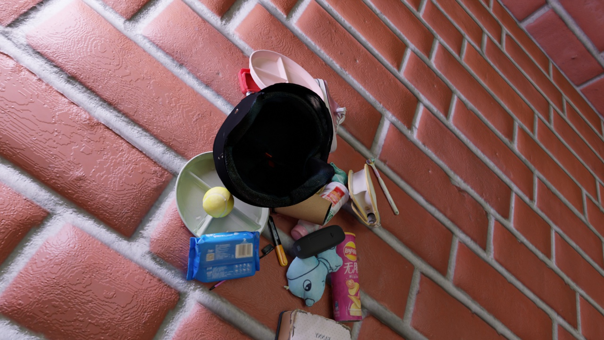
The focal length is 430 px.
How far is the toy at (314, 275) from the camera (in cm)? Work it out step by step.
Edge pixels: (333, 247), (300, 298)
Real span across the view ≈ 14.3 cm
Span in pixels = √((333 - 300)² + (298 - 247)²) = 61 px
Distance = focal length × real span / span in pixels = 430 × 14.3 / 61 = 100.8 cm
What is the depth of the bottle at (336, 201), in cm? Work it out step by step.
Edge pixels: (292, 237), (344, 185)
Real span across the view ≈ 18.7 cm
Span in pixels = √((344 - 292)² + (237 - 185)²) = 74 px
Distance = focal length × real span / span in pixels = 430 × 18.7 / 74 = 108.7 cm
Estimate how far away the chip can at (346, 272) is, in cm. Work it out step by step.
Edge pixels: (345, 232), (353, 321)
Real span across the view ≈ 22.1 cm
Span in pixels = √((353 - 345)² + (321 - 232)²) = 89 px
Distance = focal length × real span / span in pixels = 430 × 22.1 / 89 = 106.8 cm
